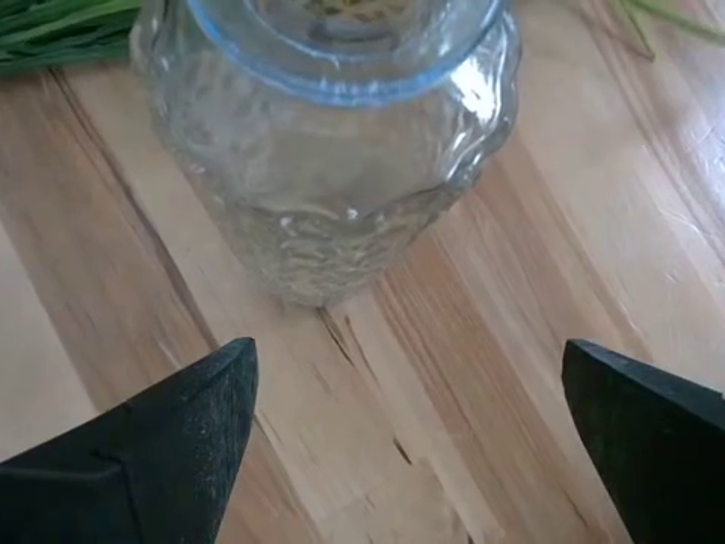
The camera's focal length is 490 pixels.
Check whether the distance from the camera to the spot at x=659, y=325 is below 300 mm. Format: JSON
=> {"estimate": true}
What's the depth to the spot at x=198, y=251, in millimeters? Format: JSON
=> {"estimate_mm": 175}
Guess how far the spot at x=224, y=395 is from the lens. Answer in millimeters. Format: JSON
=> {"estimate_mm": 86}
